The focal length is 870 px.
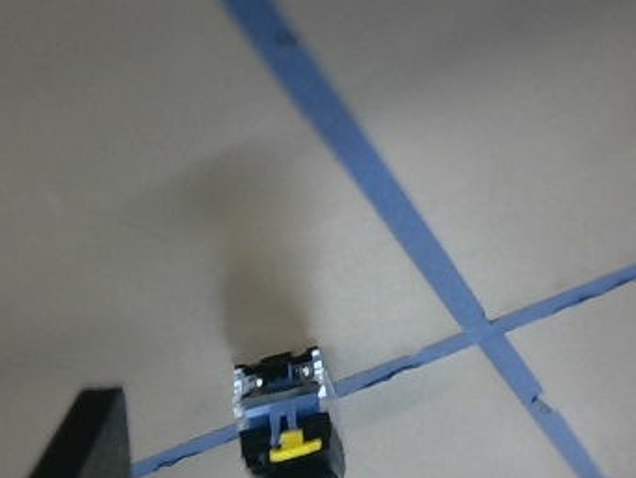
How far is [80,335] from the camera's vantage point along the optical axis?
0.268 m

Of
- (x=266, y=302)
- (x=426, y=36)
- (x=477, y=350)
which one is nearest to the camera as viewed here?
(x=426, y=36)

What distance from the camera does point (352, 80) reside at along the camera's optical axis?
7.99 inches

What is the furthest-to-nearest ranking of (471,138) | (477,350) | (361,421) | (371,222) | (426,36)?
(361,421), (477,350), (371,222), (471,138), (426,36)

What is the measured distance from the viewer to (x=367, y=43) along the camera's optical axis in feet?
0.639

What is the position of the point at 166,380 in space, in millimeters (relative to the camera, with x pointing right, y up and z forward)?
(-50, -47, 292)

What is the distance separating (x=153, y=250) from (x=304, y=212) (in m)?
0.043

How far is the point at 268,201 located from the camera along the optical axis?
231 mm

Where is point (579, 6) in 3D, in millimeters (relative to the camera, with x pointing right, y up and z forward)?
(59, 52, 193)

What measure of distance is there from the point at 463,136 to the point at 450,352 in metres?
0.101

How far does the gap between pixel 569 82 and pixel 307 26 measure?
68mm

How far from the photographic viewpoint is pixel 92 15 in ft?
0.595

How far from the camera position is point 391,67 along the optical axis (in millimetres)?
201

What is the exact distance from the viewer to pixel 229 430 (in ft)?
1.051

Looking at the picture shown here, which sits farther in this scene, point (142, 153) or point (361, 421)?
point (361, 421)

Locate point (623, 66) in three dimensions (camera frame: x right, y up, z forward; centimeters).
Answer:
(7.4, 4.2, 20.8)

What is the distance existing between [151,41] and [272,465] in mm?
141

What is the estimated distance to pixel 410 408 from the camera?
0.324m

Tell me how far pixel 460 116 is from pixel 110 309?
118mm

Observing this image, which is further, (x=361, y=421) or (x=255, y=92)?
(x=361, y=421)

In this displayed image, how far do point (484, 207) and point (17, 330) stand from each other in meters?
0.142

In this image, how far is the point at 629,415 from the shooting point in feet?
1.144

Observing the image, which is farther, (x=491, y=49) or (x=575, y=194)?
(x=575, y=194)
